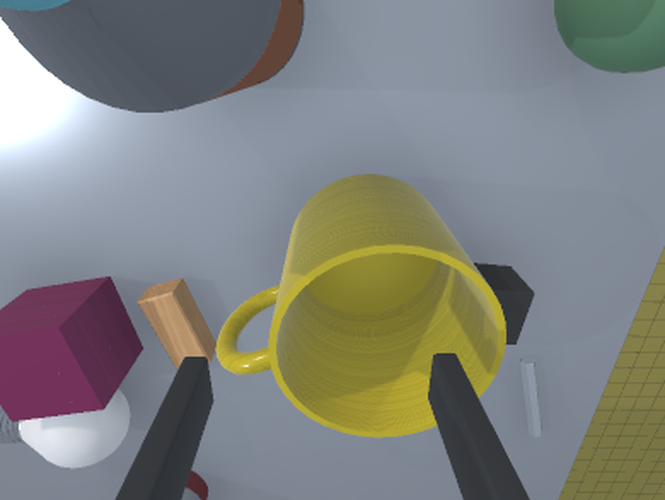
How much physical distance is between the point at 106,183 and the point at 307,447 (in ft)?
0.770

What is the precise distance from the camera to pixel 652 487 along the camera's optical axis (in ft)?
4.056

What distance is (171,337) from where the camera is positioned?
0.818 feet

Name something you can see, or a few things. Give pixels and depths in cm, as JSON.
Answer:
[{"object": "block", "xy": [178, 321], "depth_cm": 24.5}, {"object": "bulb", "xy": [63, 432], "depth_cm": 24.0}, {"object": "bottle", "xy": [130, 14], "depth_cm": 7.5}, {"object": "cube", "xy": [55, 350], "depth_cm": 20.9}, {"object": "ball", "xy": [650, 2], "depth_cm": 14.8}, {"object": "mug", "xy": [370, 311], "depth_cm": 26.2}]

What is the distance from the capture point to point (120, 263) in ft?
0.826

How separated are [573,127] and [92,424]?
1.056 ft

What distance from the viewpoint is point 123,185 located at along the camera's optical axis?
233mm

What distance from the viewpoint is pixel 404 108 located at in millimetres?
219

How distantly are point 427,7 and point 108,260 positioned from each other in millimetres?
221

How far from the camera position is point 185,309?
24.6cm

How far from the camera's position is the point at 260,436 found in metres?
0.311

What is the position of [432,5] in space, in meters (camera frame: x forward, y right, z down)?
(0.201, 0.046, -0.112)

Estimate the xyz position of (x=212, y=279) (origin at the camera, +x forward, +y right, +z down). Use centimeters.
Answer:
(25.7, -7.5, 1.8)

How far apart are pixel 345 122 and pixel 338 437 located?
230 millimetres

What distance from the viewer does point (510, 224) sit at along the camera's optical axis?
0.244m
